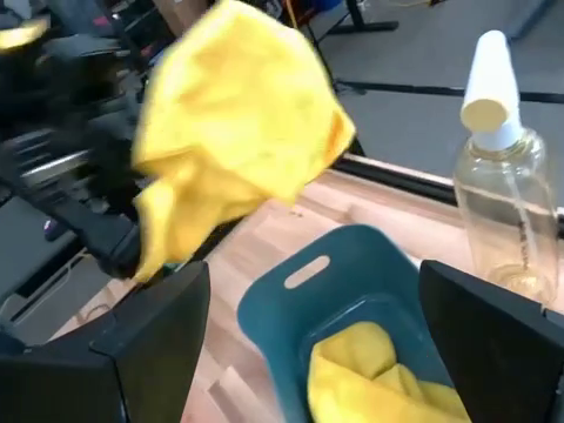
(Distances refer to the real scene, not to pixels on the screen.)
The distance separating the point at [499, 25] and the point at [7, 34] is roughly 112.3 inches.
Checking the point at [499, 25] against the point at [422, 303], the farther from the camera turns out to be the point at [499, 25].
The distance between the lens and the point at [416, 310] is 17.3 inches.
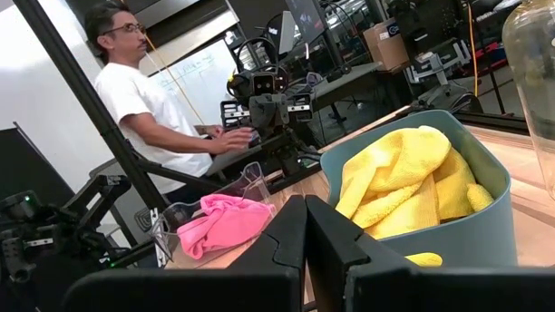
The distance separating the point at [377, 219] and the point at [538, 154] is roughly 7.6 inches.
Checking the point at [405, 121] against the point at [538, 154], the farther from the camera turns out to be the point at [405, 121].
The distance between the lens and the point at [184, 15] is 135.3 inches.
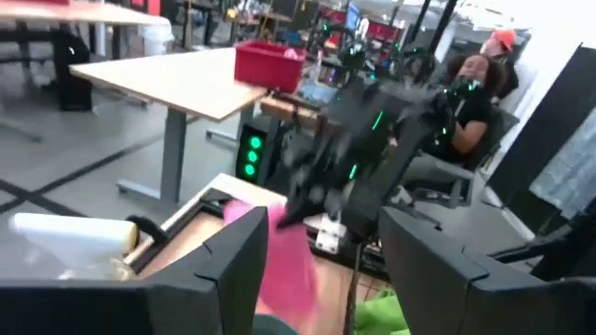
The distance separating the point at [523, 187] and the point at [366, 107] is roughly 155.8 inches.
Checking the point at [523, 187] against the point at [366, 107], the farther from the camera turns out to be the point at [523, 187].
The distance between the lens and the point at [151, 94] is 55.3 inches.
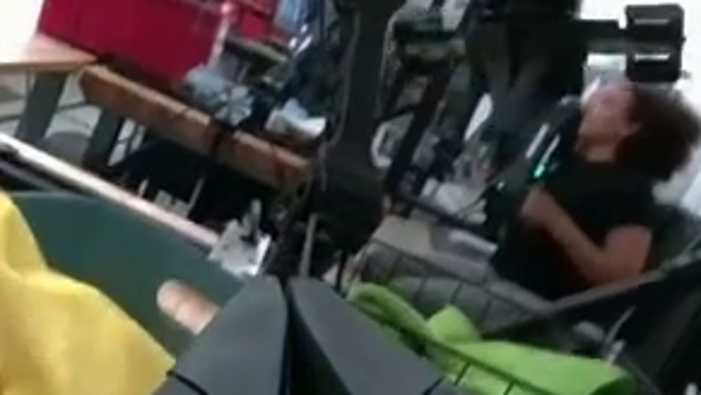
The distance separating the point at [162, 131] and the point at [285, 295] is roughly 72.0 inches.
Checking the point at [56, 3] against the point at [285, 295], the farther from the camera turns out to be the point at [56, 3].
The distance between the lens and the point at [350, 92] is 29.9 inches.
